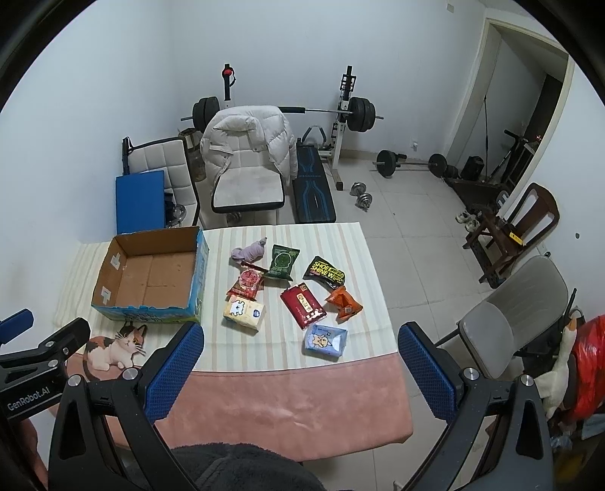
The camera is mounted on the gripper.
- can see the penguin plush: no
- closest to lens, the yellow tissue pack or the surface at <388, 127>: yellow tissue pack
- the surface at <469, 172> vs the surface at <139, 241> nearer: surface at <139, 241>
